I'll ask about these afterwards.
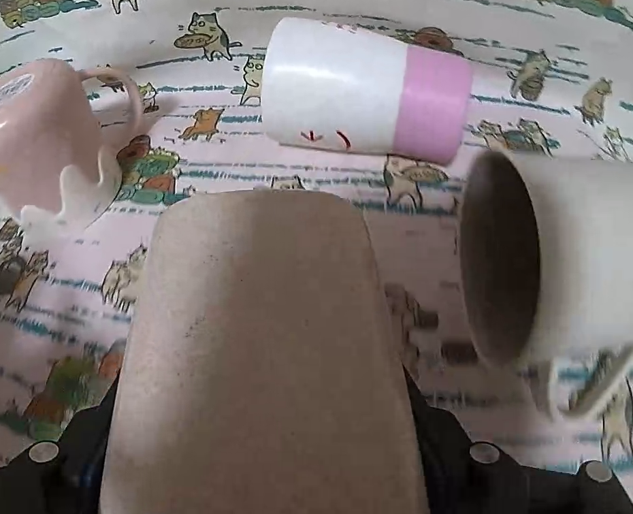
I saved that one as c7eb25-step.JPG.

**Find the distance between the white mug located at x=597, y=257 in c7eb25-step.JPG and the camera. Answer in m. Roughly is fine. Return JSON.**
{"estimate_m": 0.11}

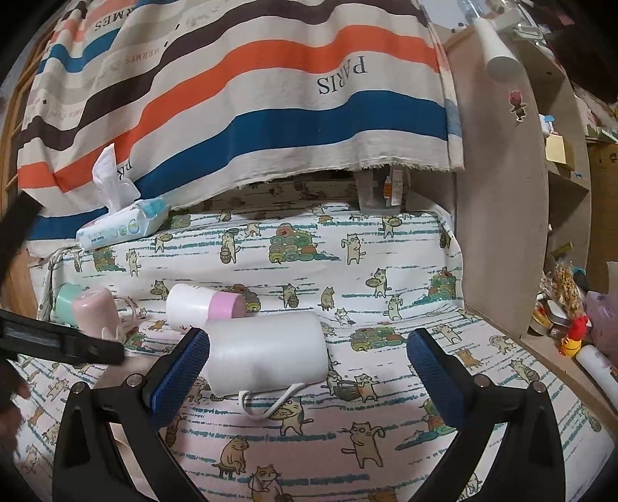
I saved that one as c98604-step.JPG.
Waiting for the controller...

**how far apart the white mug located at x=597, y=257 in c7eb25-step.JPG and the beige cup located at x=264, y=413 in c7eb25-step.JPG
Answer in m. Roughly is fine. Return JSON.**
{"estimate_m": 0.11}

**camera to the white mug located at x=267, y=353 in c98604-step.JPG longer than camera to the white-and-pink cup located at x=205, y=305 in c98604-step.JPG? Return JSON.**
{"estimate": false}

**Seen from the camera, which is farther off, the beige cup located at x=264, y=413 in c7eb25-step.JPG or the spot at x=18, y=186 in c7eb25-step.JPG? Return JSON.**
{"estimate": "spot at x=18, y=186 in c7eb25-step.JPG"}

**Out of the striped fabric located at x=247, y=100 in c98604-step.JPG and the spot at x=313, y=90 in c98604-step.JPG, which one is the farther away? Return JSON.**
{"estimate": "spot at x=313, y=90 in c98604-step.JPG"}

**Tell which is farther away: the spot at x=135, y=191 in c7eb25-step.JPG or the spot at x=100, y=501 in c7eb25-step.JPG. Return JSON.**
{"estimate": "spot at x=135, y=191 in c7eb25-step.JPG"}

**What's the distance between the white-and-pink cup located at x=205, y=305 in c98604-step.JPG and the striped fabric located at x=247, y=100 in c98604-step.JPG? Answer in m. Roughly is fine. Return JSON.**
{"estimate_m": 0.31}

